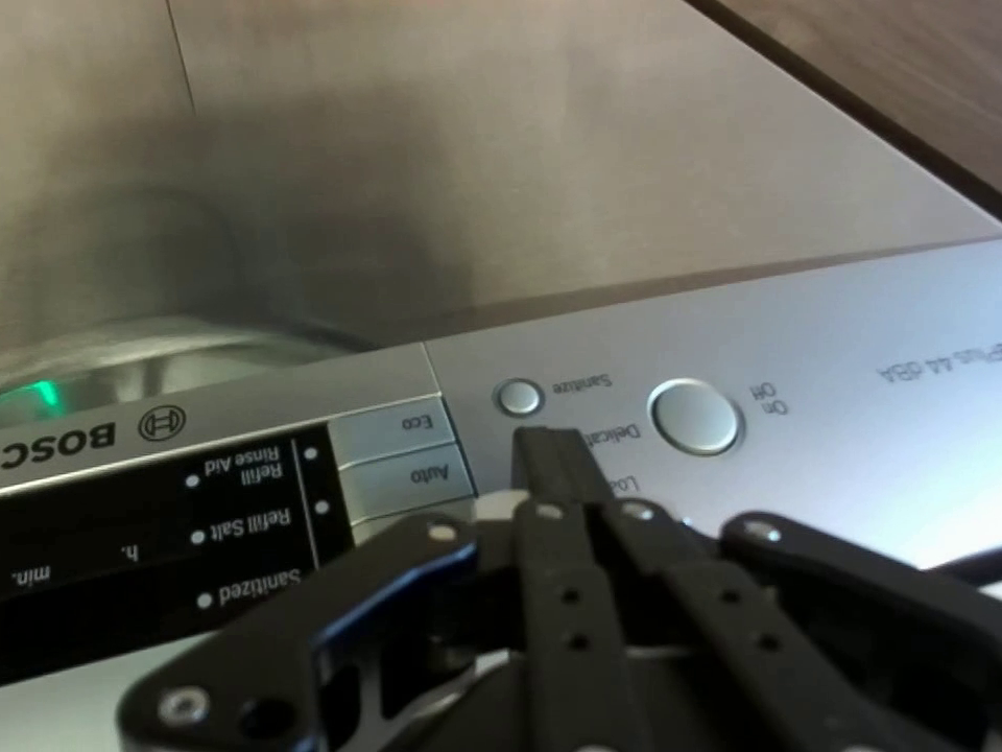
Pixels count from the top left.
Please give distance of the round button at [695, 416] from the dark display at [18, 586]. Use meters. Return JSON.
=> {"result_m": 0.162}
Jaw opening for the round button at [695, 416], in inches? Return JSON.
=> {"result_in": 0.9}
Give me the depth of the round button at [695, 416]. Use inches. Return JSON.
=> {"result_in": 7.5}
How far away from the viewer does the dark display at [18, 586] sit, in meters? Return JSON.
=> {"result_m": 0.167}
